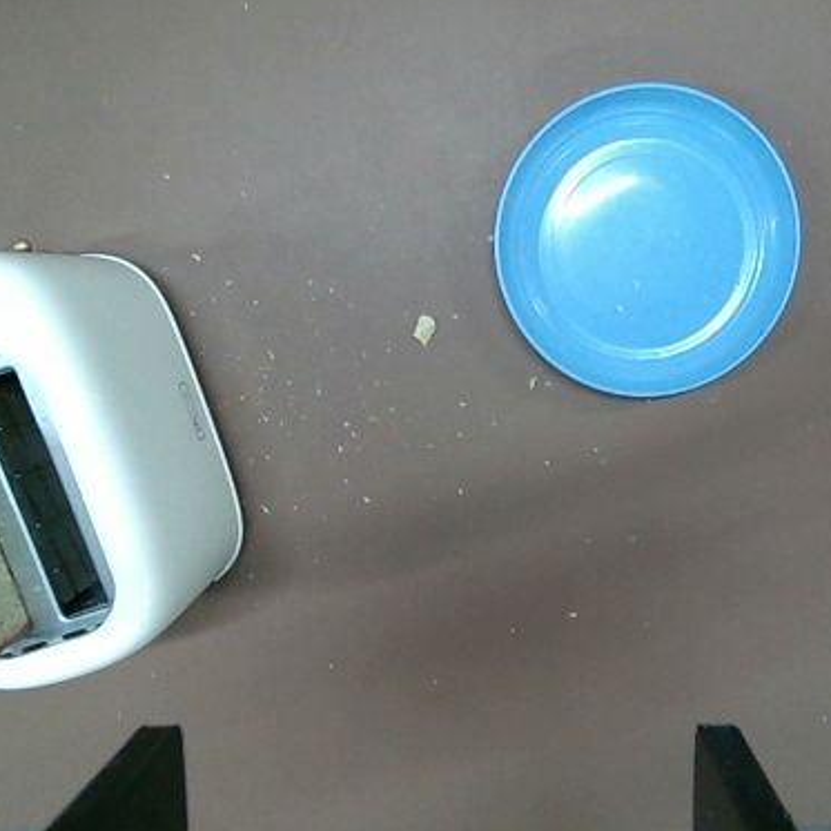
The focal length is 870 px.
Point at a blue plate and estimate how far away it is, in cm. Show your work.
Location: (649, 239)
Endpoints: (647, 83), (647, 397)
Apparent size = 397 − 83 = 314 px
Physical size ≈ 20.1 cm
Depth = focal length × physical size / apparent size = 870 × 20.1 / 314 = 55.7 cm
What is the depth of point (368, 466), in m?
0.594
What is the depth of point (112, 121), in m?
0.556
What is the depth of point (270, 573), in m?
0.602
